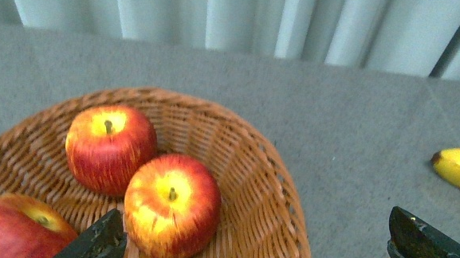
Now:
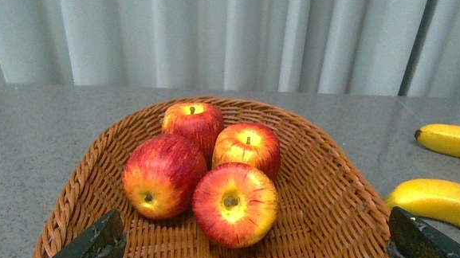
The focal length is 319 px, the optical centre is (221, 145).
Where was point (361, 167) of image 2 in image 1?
[346, 204]
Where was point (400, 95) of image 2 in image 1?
[433, 76]
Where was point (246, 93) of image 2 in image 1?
[232, 55]
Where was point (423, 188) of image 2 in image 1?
out of view
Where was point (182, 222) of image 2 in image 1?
out of view
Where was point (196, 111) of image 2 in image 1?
[113, 129]
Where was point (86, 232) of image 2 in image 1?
on the gripper
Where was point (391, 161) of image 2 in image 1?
[390, 195]
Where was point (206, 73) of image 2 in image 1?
[187, 23]
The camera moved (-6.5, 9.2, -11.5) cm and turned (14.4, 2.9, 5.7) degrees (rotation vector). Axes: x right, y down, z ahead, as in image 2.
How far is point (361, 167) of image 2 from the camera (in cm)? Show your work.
Same point in image 1: (346, 204)
Lens distortion: small
Corrected for the turn = (346, 204) rotated by (-14.4, -2.9, -5.7) degrees = (346, 277)
Disparity in y = 277 - 167 = 110 px
Pixels from centre = 277 - 145 = 132 px
Depth = (focal length × move down - pixels from centre × move ahead) / disparity = (319 × 9.2 - 132 × (-11.5)) / 110 = (2934.8 - (-1518)) / 110 = 4452.8 / 110 = 40.5 cm
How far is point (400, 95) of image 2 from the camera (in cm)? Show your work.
Same point in image 1: (433, 76)
Lens distortion: small
Corrected for the turn = (433, 76) rotated by (-14.4, -2.9, -5.7) degrees = (401, 139)
Disparity in y = 139 - 95 = 44 px
Pixels from centre = 139 - 145 = -6 px
Depth = (focal length × move down - pixels from centre × move ahead) / disparity = (319 × 9.2 - (-6) × (-11.5)) / 44 = (2934.8 - 69) / 44 = 2865.8 / 44 = 65.1 cm
